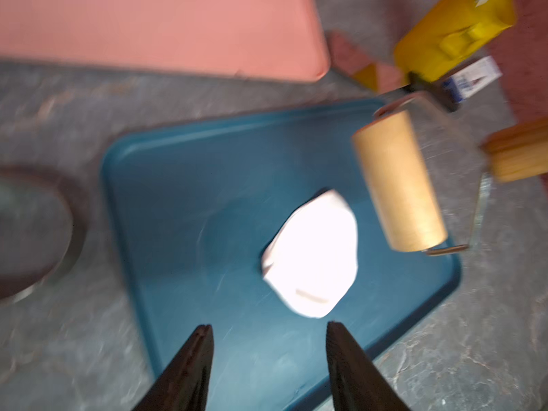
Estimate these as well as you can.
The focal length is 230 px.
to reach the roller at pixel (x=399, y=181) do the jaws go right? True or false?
true
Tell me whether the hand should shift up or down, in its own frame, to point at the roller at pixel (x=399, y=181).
It's up in the gripper's frame.
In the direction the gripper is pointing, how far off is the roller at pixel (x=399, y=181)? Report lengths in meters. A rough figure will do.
0.09 m more.
